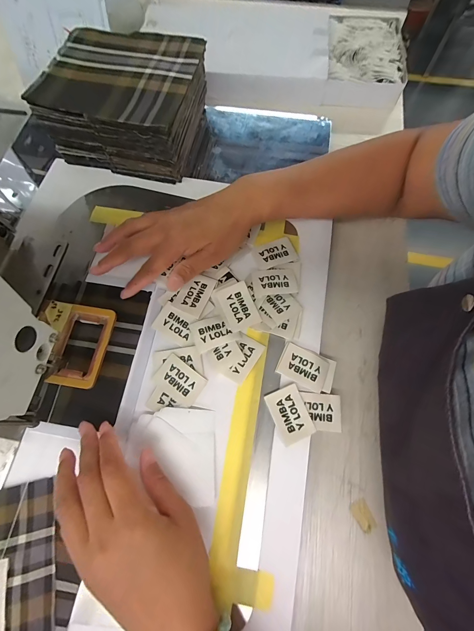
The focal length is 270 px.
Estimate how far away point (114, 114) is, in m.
0.308
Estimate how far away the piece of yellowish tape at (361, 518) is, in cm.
25.4
